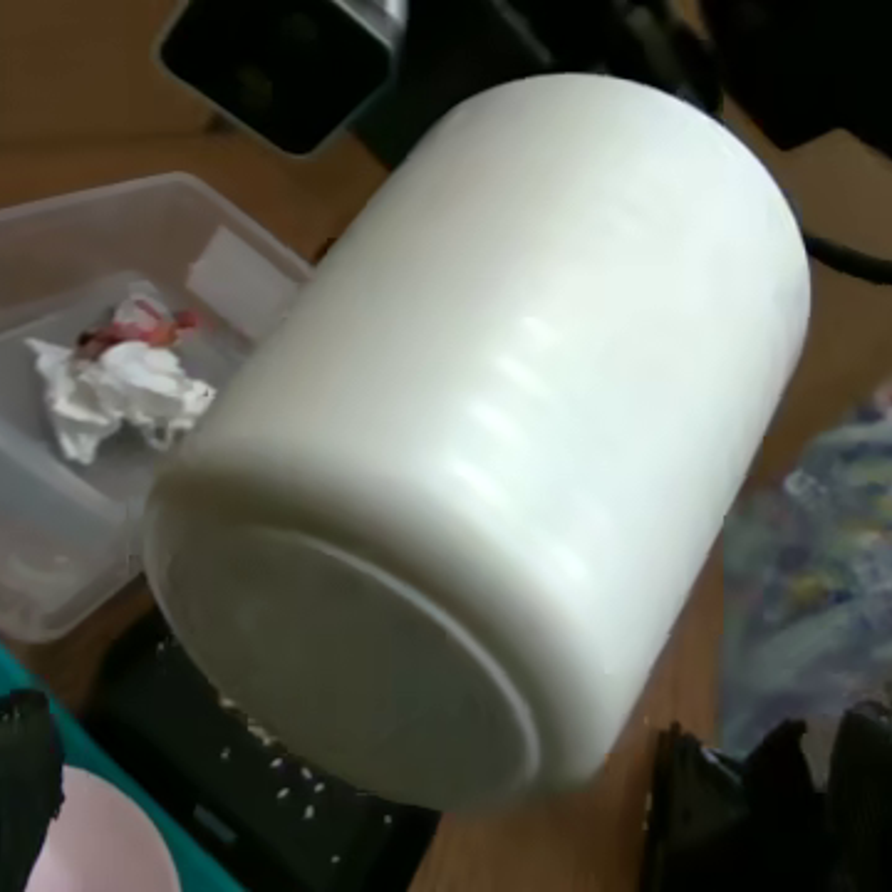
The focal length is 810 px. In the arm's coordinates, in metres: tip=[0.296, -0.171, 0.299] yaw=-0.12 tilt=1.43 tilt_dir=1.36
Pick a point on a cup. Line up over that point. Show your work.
Cup: pixel (496, 422)
Spot straight below the gripper: (441, 734)
Error right in the image ≈ -0.015 m (measured in the arm's xy plane; from this camera angle, the point appears right of the landing spot)
Error up in the image ≈ 0.012 m
Image right, in the arm's axes = (cos(yaw), sin(yaw)) = (cos(-0.12), sin(-0.12)) = (0.993, -0.120)
Image up, in the arm's axes = (-sin(yaw), cos(yaw)) = (0.120, 0.993)
Move = error right × image right + error up × image up = -0.015 × (0.993, -0.120) + 0.012 × (0.120, 0.993) = (-0.013, 0.014) m
Goal = tip + move = (0.296, -0.171) + (-0.013, 0.014) = (0.283, -0.157) m
Distance to move = √((-0.013)² + 0.014²) = 0.019 m
Already lined up (within 0.02 m)? 0.019 < 0.02, so yes
